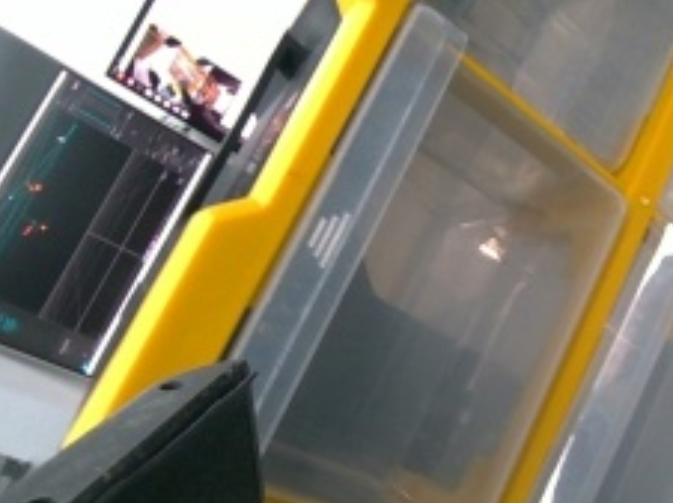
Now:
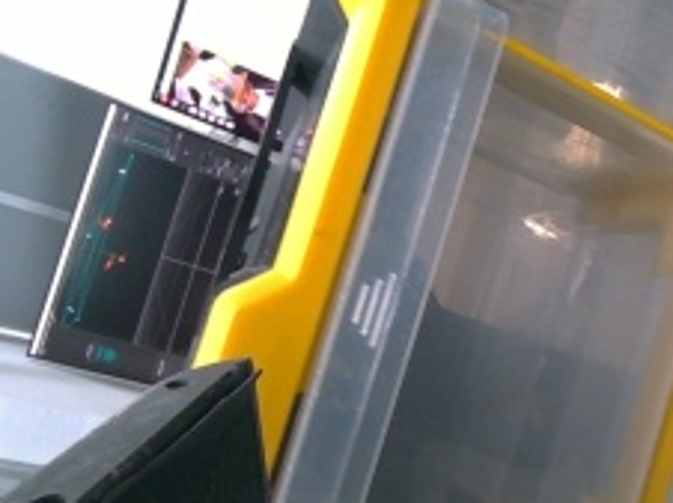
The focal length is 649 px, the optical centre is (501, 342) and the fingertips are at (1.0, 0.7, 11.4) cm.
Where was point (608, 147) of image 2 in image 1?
[538, 165]
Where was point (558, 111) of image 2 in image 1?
[503, 129]
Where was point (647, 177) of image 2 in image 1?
[566, 196]
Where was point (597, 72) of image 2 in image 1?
[543, 108]
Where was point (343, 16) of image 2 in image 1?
[338, 13]
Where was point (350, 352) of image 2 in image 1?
[303, 269]
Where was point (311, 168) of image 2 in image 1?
[292, 124]
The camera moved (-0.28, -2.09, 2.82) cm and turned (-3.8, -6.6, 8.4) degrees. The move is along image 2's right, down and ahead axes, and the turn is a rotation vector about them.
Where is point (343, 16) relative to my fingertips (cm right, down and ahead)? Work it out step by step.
In image 1: (338, 13)
Lens distortion: small
Without the rotation = (338, 13) rotated by (3.8, 6.6, -8.4) degrees = (362, -11)
Disparity in y = -11 - 16 = -27 px
Pixels from centre = -11 - 342 = -353 px
Depth = (focal length · move down - pixels from centre · move ahead) / disparity = (649 · (-2.09) - (-353) · 2.82) / (-27) = (-1356.41 - (-995.46)) / (-27) = -360.95 / (-27) = 13.4 cm
Right of the camera = (x - centre x) · depth / focal length = (343 - 501) · 13.4 / 649 = -3.3 cm
Down from the camera = (y - centre y) · depth / focal length = (16 - 342) · 13.4 / 649 = -6.7 cm
Offset = (right, down, depth) - fingertips = (-3.3, -6.7, 13.4) - (1.0, 0.7, 11.4) = (-4.3, -7.4, 2.0) cm
Between the fingers? no
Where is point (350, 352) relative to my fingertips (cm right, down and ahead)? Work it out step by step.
In image 1: (303, 269)
Lens distortion: small
Without the rotation = (303, 269) rotated by (3.8, 6.6, -8.4) degrees = (369, 252)
Disparity in y = 252 - 352 = -100 px
Pixels from centre = 252 - 342 = -90 px
Depth = (focal length · move down - pixels from centre · move ahead) / disparity = (649 · (-2.09) - (-90) · 2.82) / (-100) = (-1356.41 - (-253.8)) / (-100) = -1102.61 / (-100) = 11.0 cm
Right of the camera = (x - centre x) · depth / focal length = (350 - 501) · 11.0 / 649 = -2.6 cm
Down from the camera = (y - centre y) · depth / focal length = (352 - 342) · 11.0 / 649 = 0.2 cm
Offset = (right, down, depth) - fingertips = (-2.6, 0.2, 11.0) - (1.0, 0.7, 11.4) = (-3.6, -0.5, -0.4) cm
Between the fingers? maybe
